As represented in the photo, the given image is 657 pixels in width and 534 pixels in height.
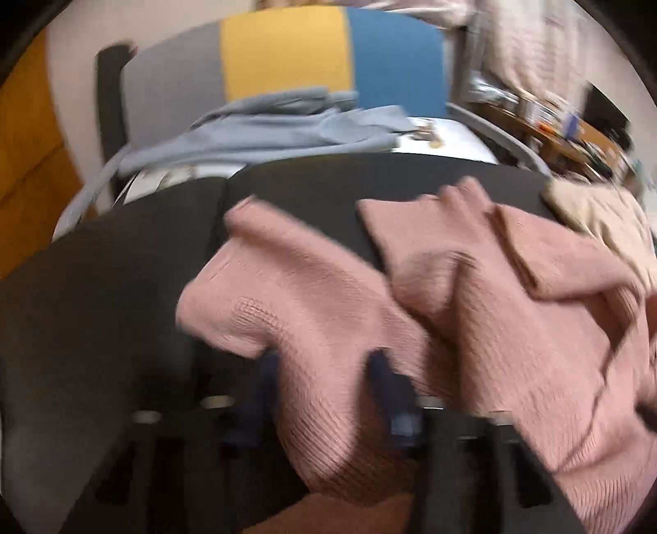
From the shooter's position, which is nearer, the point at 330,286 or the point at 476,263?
the point at 476,263

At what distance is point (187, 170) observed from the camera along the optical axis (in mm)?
469

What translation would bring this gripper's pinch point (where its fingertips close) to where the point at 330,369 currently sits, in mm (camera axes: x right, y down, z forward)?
(3, 1, -25)

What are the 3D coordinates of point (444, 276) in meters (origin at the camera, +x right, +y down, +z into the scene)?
(0.059, -0.005, 0.112)

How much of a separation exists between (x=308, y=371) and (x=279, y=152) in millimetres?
509

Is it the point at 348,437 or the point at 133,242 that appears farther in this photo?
the point at 133,242

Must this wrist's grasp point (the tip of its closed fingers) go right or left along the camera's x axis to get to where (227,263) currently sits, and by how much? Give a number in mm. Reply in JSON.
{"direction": "left", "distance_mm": 57}

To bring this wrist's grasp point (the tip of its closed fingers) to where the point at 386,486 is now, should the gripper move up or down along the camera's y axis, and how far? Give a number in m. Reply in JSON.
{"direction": "down", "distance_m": 0.044}

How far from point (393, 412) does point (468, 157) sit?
715mm

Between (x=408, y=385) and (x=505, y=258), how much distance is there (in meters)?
0.130

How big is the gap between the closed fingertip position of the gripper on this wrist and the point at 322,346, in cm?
2.1

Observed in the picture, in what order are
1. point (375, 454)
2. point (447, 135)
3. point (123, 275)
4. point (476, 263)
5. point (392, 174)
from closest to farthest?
point (375, 454)
point (476, 263)
point (123, 275)
point (392, 174)
point (447, 135)

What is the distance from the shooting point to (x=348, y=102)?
1.923 feet

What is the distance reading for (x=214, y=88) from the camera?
1.707 ft

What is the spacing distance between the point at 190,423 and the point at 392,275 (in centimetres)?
12.2

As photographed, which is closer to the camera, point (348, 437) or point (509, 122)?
point (348, 437)

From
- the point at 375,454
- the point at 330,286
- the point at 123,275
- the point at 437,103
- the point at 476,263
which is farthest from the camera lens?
the point at 437,103

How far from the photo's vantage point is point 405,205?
18.6 centimetres

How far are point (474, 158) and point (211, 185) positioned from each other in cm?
66.0

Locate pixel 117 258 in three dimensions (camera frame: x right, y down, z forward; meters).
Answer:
(-0.199, -0.027, 0.184)

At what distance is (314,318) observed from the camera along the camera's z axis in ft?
0.396

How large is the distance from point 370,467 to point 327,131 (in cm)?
61.8

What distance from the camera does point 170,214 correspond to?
221mm

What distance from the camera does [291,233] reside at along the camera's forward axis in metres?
0.141

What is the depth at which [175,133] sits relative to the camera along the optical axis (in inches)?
22.85

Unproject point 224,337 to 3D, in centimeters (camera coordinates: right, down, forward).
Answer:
(-5.0, 2.5, 11.9)

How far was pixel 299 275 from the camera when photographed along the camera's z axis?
0.441 feet
